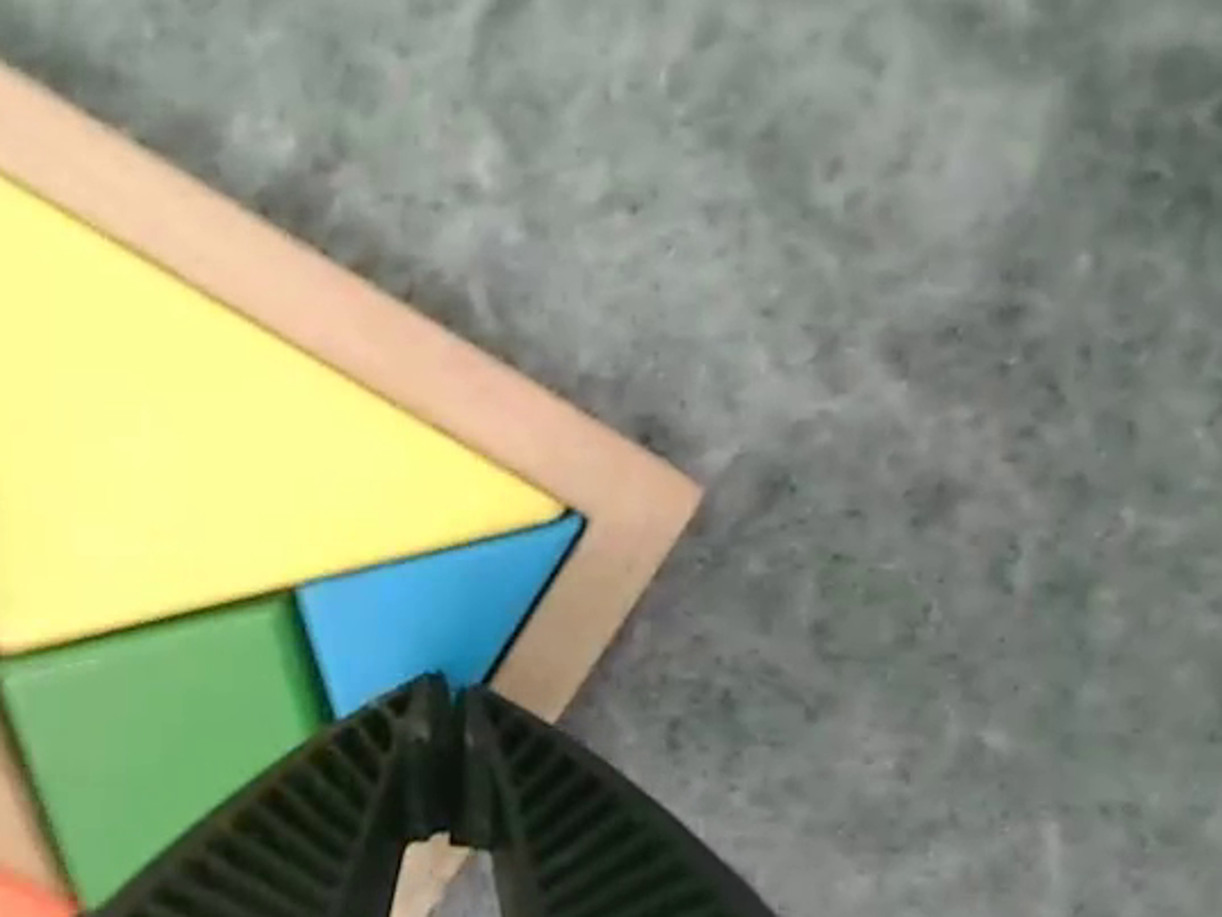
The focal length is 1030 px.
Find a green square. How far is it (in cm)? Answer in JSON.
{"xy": [144, 722], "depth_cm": 13.1}
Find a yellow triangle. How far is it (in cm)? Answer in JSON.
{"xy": [137, 456], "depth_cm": 12.4}
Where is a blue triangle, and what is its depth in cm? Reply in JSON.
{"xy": [438, 613], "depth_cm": 12.9}
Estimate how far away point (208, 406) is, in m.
0.122
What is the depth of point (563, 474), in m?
0.123
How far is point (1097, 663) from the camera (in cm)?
13.6
